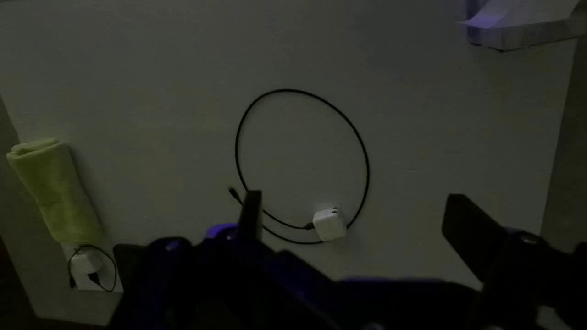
estimated depth of the spot at (135, 46) = 524 mm
measured depth of the spot at (572, 153) = 502 mm
depth reading for the spot at (41, 42) = 550 mm
